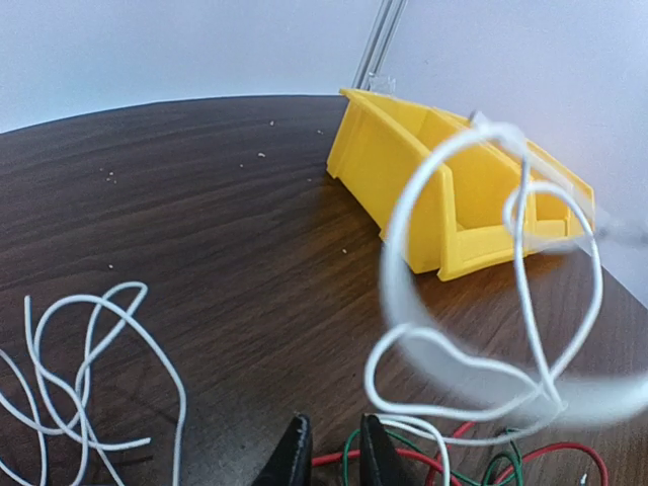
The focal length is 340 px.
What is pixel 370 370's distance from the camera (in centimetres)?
16.6

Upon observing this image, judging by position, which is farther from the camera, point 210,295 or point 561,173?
point 561,173

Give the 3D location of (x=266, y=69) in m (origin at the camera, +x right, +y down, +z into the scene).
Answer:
(-0.099, -0.278, 0.457)

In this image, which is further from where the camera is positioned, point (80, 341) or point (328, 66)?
point (328, 66)

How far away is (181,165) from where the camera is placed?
0.830 feet

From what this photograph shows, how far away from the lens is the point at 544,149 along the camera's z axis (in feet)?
1.472

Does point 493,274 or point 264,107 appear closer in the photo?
point 493,274

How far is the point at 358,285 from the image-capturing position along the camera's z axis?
0.696ft

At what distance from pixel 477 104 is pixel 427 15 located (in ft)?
0.625

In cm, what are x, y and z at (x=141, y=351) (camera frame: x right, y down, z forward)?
(-8.7, 4.5, 13.4)

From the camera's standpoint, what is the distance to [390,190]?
0.800 ft

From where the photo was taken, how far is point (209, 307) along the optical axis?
165 millimetres

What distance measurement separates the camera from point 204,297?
16.9 centimetres

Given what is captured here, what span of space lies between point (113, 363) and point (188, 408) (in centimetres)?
4.0

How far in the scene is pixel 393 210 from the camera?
24.4 centimetres

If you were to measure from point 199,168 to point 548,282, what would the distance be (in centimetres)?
34.1

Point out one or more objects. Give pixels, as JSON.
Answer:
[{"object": "red cable", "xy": [332, 459]}]

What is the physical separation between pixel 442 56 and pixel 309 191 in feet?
1.409
